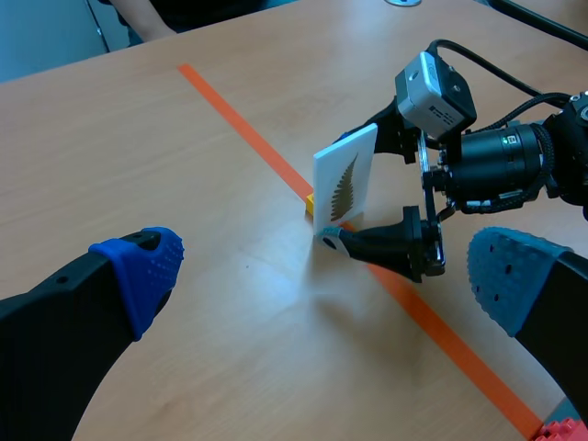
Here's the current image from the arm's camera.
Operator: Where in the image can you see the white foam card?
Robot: (345,175)
